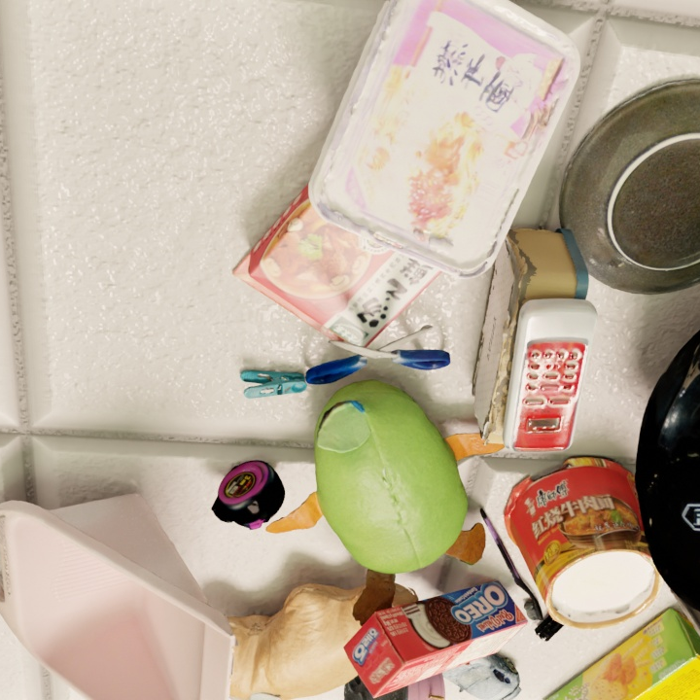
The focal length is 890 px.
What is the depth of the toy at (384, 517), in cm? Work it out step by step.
Edge pixels: (463, 434), (359, 624)
True span ≈ 19.0 cm
Span in pixels = √((463 − 359)² + (624 − 434)²) = 217 px
Distance from the camera = focal length × true span ÷ span in pixels = 890 × 19.0 ÷ 217 = 77.9 cm
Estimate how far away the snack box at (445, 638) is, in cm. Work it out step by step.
Edge pixels: (351, 663), (516, 602)
True span ≈ 16.9 cm
Span in pixels = √((516 − 351)² + (663 − 602)²) = 176 px
Distance from the camera = focal length × true span ÷ span in pixels = 890 × 16.9 ÷ 176 = 85.5 cm
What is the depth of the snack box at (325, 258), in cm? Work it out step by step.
Edge pixels: (270, 227), (400, 314)
True span ≈ 11.9 cm
Span in pixels = √((400 − 270)² + (314 − 227)²) = 156 px
Distance from the camera = focal length × true span ÷ span in pixels = 890 × 11.9 ÷ 156 = 67.9 cm
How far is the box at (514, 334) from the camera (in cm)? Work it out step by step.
Edge pixels: (559, 228), (516, 453)
True span ≈ 18.0 cm
Span in pixels = √((559 − 516)² + (453 − 228)²) = 229 px
Distance from the camera = focal length × true span ÷ span in pixels = 890 × 18.0 ÷ 229 = 70.0 cm
